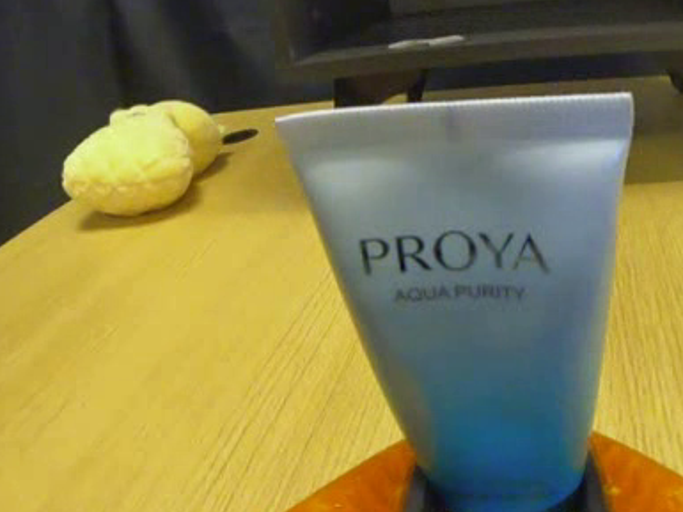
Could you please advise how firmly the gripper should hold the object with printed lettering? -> Gently, to avoid squeezing it
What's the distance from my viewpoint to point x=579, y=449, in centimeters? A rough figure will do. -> Roughly 10 cm.
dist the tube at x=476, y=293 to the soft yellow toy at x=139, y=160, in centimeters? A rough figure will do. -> Roughly 46 cm.
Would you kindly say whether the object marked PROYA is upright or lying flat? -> Upright
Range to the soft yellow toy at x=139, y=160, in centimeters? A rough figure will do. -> Roughly 48 cm.
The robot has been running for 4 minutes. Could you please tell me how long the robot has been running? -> The robot has been running for 4 minutes.
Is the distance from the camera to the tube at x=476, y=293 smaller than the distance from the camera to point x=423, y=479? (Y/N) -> Y.
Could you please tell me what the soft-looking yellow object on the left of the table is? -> A plush toy
